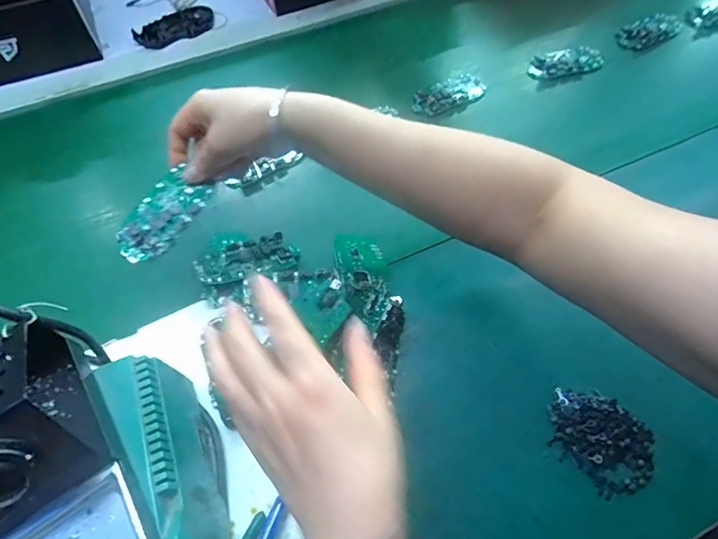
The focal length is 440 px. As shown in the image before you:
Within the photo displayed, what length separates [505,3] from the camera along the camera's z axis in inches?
26.93

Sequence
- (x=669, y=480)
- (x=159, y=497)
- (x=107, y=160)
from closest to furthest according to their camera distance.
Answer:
(x=159, y=497)
(x=669, y=480)
(x=107, y=160)

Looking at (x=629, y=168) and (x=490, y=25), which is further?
(x=490, y=25)

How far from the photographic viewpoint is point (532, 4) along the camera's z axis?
2.209ft

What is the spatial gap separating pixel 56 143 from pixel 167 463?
483mm

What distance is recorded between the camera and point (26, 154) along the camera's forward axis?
548mm

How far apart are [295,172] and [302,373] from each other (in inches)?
12.47

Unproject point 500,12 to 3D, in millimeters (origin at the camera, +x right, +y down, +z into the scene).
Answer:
(220, -400, 690)

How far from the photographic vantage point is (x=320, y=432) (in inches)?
8.83

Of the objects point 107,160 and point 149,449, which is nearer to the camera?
point 149,449

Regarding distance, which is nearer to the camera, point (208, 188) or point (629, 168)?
point (208, 188)

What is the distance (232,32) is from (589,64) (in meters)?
0.49

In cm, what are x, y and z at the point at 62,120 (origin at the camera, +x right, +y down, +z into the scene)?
(-37.2, -18.8, 55.7)

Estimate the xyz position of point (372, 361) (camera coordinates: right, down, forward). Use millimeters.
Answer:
(8, 57, 272)

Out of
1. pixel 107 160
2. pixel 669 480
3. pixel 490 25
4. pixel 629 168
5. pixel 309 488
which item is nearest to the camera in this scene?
pixel 309 488

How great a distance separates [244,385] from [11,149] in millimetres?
506

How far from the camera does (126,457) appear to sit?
10.27 inches

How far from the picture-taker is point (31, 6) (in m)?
0.54

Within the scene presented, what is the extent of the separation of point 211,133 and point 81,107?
1.096 feet

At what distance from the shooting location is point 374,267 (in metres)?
0.40

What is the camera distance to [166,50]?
611 millimetres

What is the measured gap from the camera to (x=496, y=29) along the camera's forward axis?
703 millimetres

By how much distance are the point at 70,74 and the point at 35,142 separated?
0.11 meters
